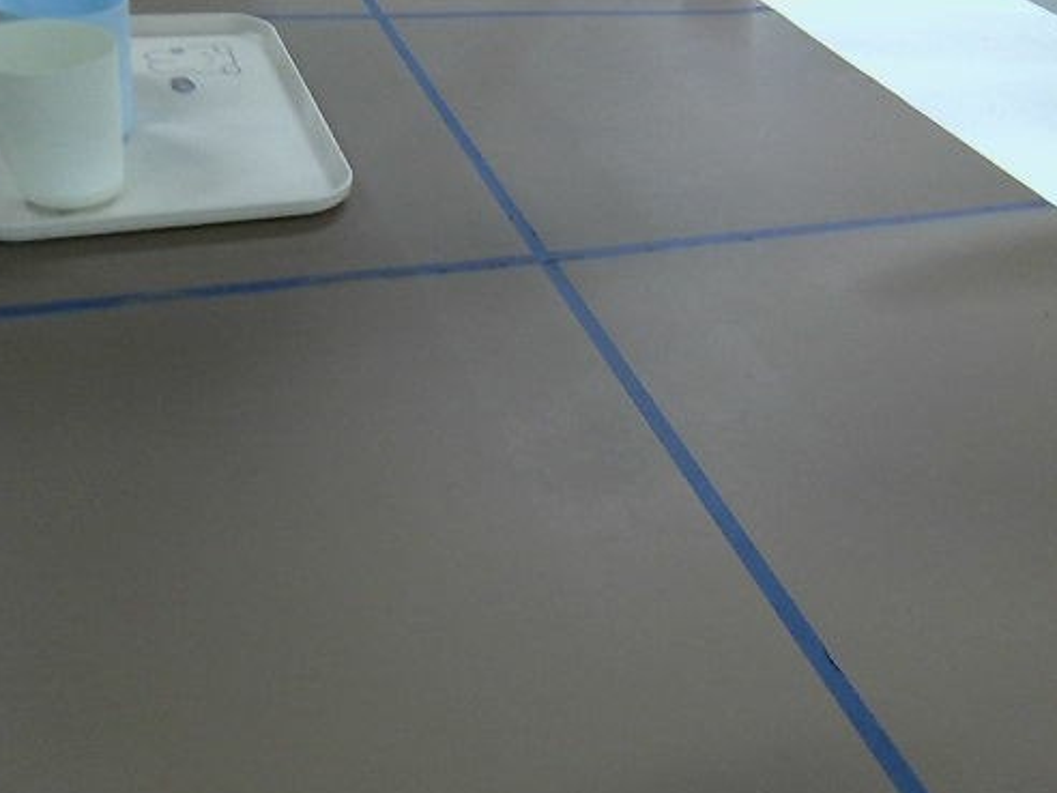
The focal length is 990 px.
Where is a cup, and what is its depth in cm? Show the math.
Pixel: (46, 76)
Endpoints: (35, 20), (48, 206)
Size in the image = sqrt((48 - 35)^2 + (206 - 20)^2) = 186 px
Physical size ≈ 9.9 cm
Depth = focal length * physical size / size in the image = 990 * 9.9 / 186 = 52.7 cm
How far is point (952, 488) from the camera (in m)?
0.472
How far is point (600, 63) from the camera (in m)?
0.830
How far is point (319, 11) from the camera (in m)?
0.846
